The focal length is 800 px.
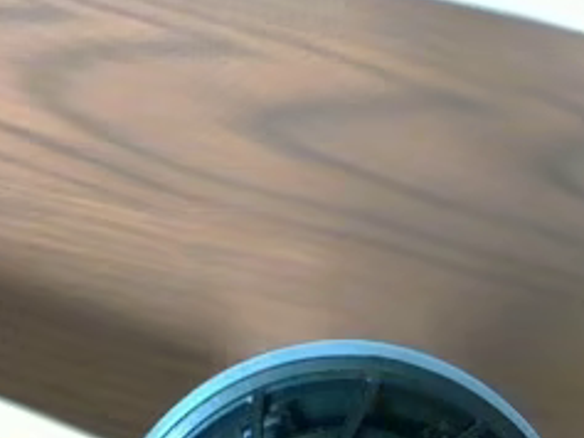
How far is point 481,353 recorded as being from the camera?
321 mm

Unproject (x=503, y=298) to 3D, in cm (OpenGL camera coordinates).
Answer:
(9.0, -3.4, -33.4)

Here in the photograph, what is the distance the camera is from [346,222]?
0.35m

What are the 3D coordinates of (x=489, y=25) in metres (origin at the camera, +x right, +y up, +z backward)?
(0.102, 0.099, -0.411)

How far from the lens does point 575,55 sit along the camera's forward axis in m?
0.40

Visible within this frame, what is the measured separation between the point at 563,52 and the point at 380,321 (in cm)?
18.0

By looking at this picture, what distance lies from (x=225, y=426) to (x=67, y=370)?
24.9cm

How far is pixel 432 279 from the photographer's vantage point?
338 mm

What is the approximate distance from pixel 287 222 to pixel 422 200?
62 mm

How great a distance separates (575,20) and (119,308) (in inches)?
10.47

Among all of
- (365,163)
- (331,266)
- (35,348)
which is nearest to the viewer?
(35,348)

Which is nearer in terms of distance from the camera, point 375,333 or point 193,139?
point 375,333

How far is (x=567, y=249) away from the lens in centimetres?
34.8

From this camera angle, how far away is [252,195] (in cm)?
35.5

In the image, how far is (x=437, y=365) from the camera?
0.08m

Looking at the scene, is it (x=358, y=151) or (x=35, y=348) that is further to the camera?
(x=358, y=151)

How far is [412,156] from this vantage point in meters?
0.37

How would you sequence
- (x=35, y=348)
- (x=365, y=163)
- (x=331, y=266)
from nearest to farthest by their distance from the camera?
(x=35, y=348) → (x=331, y=266) → (x=365, y=163)

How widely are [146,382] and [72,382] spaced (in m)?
0.03

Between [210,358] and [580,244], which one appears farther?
[580,244]

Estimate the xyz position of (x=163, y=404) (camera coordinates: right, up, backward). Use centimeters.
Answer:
(-4.9, -7.2, -30.7)

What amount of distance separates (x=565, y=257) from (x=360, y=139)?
0.11 meters

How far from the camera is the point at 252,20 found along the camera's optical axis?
0.41 meters
